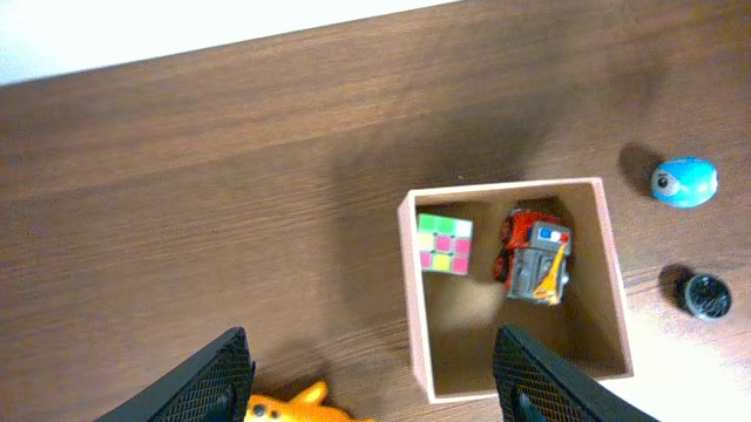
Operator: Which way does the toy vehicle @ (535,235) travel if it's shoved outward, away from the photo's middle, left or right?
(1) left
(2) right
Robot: (2)
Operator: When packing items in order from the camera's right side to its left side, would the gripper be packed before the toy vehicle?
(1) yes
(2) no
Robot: (2)
